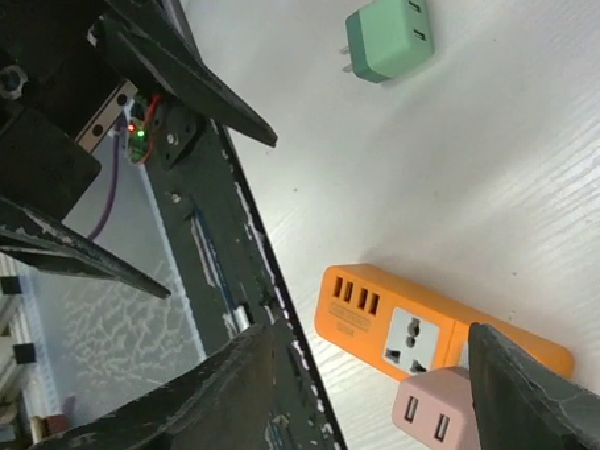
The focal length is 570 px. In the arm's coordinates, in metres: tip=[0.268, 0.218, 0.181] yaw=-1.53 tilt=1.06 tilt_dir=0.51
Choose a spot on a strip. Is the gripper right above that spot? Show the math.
Strip: at (398, 334)
Spot straight below the gripper: (591, 304)
Offset right in the image: about -0.100 m
Offset up in the image: about -0.020 m
Image right, in the arm's axes = (cos(yaw), sin(yaw)) = (cos(-1.53), sin(-1.53)) = (0.041, -0.999)
Image up, in the arm's axes = (-sin(yaw), cos(yaw)) = (0.999, 0.041)
Move = offset right * image right + offset up * image up = -0.100 * (0.041, -0.999) + (-0.020) * (0.999, 0.041) = (-0.024, 0.099) m
New position = tip + move = (0.268, 0.218) + (-0.024, 0.099) = (0.244, 0.317) m
Length of the move = sqrt((-0.024)^2 + 0.099^2) = 0.102 m
Lined up (within 0.02 m)? 0.102 >= 0.02, so no
